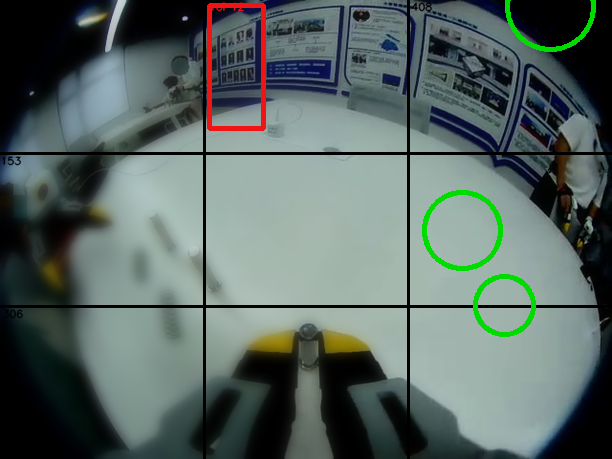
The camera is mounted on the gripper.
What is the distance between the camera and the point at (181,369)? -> Estimated at 123 mm.
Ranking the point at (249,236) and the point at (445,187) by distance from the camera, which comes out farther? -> That's the point at (445,187).
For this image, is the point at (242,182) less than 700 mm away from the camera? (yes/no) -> yes
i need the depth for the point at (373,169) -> Maybe 385 mm.
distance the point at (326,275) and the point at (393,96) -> Straight line: 1003 mm.
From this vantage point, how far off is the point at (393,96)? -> Approximately 761 mm.
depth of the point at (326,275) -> It's roughly 207 mm from the lens.
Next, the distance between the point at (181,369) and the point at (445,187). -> Best guess: 538 mm.
